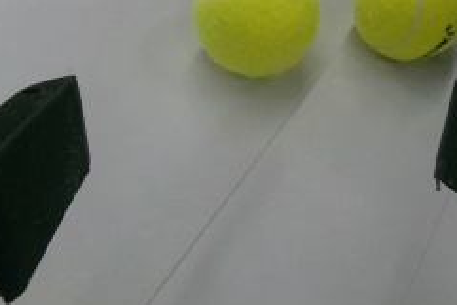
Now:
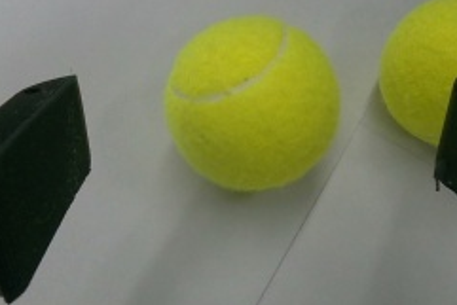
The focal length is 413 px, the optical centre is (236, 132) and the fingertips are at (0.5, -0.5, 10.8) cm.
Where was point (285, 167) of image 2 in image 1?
[278, 43]
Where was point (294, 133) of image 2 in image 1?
[284, 16]
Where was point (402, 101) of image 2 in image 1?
[367, 18]
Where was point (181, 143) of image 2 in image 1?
[204, 32]
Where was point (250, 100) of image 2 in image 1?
out of view
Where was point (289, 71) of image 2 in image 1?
out of view
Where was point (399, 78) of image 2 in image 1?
[364, 1]
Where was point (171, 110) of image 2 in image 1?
[198, 8]
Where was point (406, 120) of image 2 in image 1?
[370, 34]
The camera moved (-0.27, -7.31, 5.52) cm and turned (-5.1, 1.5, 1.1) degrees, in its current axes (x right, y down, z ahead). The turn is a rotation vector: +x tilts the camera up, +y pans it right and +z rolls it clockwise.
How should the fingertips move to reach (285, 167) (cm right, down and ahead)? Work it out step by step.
Same point in image 1: (278, 43)
Lens distortion: small
Corrected for the turn = (278, 43) rotated by (5.1, -1.5, -1.1) degrees = (266, 3)
Shift in y = 3 - 167 = -164 px
Pixels from centre = 3 - 132 = -129 px
Depth = (focal length · move down - pixels from centre · move ahead) / shift = (413 · (-7.31) - (-129) · 5.52) / (-164) = (-3019.03 - (-712.08)) / (-164) = -2306.95 / (-164) = 14.1 cm
Right of the camera = (x - centre x) · depth / focal length = (285 - 236) · 14.1 / 413 = 1.7 cm
Down from the camera = (y - centre y) · depth / focal length = (167 - 132) · 14.1 / 413 = 1.2 cm
From the fingertips = (right, down, depth) - fingertips = (1.7, 1.2, 14.1) - (0.5, -0.5, 10.8) = (1.2, 1.7, 3.3) cm
Between the fingers? no
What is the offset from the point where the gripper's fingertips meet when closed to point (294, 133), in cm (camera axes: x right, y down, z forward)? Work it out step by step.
Same point in image 1: (284, 16)
Lens distortion: small
Corrected for the turn = (284, 16) rotated by (5.1, -1.5, -1.1) degrees = (272, -25)
Shift in y = -25 - 133 = -158 px
Pixels from centre = -25 - 132 = -157 px
Depth = (focal length · move down - pixels from centre · move ahead) / shift = (413 · (-7.31) - (-157) · 5.52) / (-158) = (-3019.03 - (-866.64)) / (-158) = -2152.39 / (-158) = 13.6 cm
Right of the camera = (x - centre x) · depth / focal length = (294 - 236) · 13.6 / 413 = 1.9 cm
Down from the camera = (y - centre y) · depth / focal length = (133 - 132) · 13.6 / 413 = 0.0 cm
From the fingertips = (right, down, depth) - fingertips = (1.9, 0.0, 13.6) - (0.5, -0.5, 10.8) = (1.4, 0.5, 2.8) cm
Between the fingers? no
